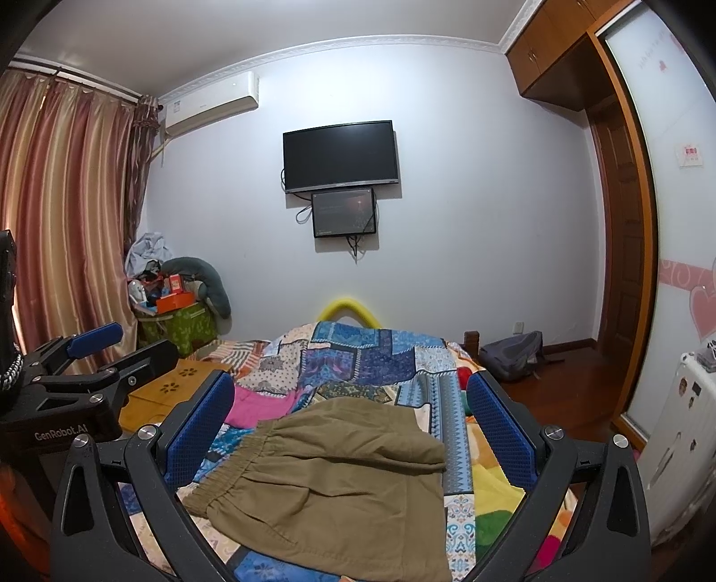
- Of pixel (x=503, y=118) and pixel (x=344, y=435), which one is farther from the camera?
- Pixel (x=503, y=118).
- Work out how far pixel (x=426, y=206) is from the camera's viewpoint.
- About 1.66 m.
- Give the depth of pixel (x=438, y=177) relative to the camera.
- About 1.61 m.
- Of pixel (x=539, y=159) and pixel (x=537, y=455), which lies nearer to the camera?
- Pixel (x=537, y=455).
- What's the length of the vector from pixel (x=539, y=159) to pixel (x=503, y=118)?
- About 0.40 m.
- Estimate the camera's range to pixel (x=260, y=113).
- About 1.63 m.
